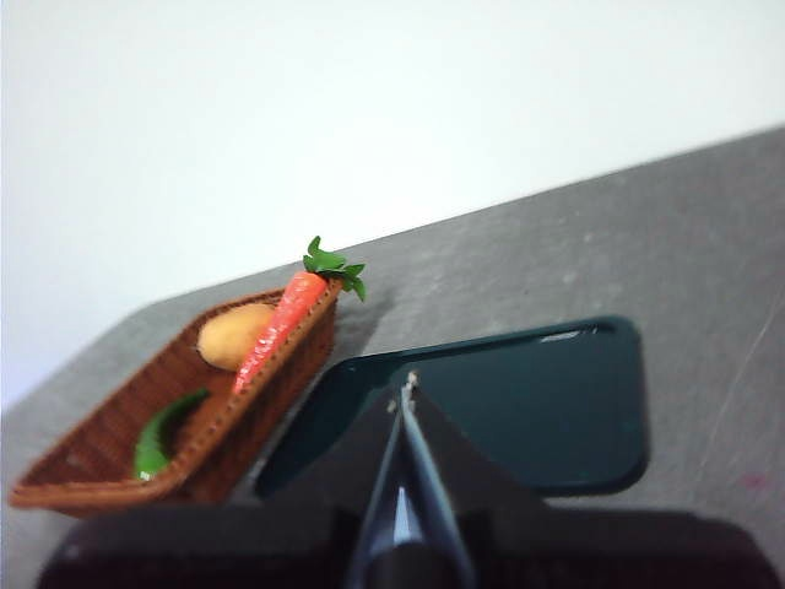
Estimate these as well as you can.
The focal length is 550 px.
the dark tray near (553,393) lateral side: right
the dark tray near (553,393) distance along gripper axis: 7.7 inches
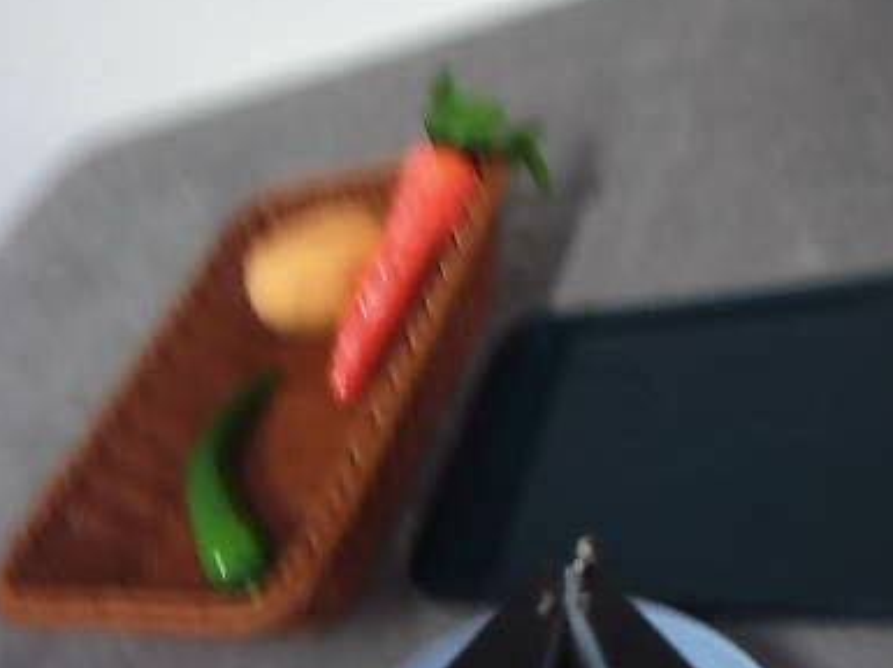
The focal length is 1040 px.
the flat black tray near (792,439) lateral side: right
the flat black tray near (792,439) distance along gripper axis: 10.1 inches
